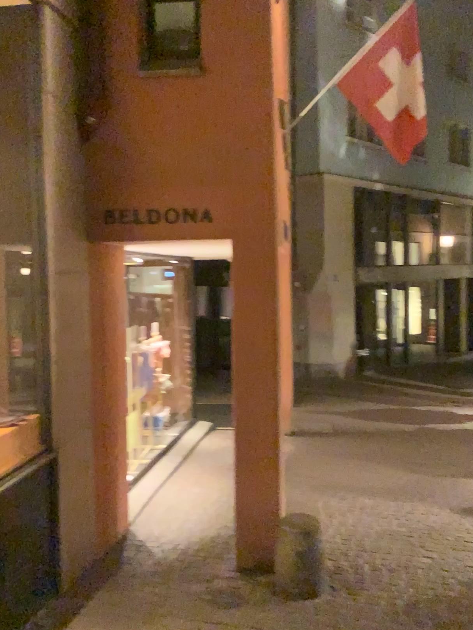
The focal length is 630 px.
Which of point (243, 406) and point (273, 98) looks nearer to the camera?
point (273, 98)

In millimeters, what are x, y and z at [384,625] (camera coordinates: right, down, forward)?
(792, 1662, 3402)

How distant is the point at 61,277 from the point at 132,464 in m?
2.01

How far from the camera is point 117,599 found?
143 inches

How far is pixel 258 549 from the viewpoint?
13.5ft

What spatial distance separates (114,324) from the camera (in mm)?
4213

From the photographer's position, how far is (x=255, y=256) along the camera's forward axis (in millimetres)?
3948

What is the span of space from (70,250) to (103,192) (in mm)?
533

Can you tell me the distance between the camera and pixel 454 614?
3546 millimetres

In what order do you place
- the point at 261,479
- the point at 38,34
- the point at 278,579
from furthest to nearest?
the point at 261,479 → the point at 278,579 → the point at 38,34

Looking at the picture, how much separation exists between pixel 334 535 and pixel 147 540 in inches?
54.3

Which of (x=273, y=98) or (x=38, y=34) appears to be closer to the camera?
(x=38, y=34)

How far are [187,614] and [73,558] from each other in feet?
2.51

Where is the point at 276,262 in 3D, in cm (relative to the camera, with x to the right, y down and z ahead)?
(25, -33, 388)

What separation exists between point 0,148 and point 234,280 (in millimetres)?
1602

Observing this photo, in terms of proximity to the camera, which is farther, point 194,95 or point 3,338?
point 194,95

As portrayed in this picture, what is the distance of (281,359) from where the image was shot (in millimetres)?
3994

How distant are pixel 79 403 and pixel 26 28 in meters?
2.19

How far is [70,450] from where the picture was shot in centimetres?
371

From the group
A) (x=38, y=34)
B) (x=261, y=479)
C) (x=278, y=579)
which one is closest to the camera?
(x=38, y=34)

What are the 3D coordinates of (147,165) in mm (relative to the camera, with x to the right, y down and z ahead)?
(-570, -949, 3960)

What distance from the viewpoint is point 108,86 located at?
12.9 feet

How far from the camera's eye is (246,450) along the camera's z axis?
415 centimetres
